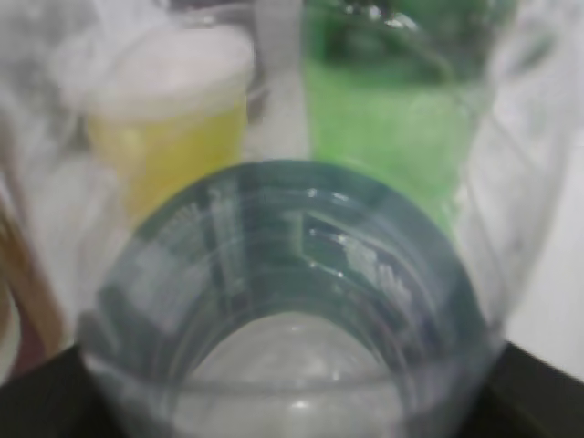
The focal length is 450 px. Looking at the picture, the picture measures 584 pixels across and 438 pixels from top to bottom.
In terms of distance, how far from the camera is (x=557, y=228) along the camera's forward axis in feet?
0.590

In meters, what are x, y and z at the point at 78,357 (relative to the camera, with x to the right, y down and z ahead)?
(-0.036, 0.026, 0.077)

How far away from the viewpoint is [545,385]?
0.214 feet

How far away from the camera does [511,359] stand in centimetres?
7.3

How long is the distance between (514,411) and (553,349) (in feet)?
0.315

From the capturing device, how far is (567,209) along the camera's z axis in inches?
7.43

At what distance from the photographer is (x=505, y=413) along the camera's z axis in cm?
5.8

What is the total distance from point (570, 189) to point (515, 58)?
0.108 metres

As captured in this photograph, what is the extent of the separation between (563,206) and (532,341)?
0.077 m

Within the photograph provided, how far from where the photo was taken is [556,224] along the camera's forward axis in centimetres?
18.1

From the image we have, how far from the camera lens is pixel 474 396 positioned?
0.206ft

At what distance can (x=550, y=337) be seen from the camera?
14.1 cm

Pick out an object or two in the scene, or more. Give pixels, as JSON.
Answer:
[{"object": "cestbon", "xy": [292, 300]}]

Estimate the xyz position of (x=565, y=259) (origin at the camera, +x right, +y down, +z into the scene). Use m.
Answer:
(0.100, 0.021, 0.166)
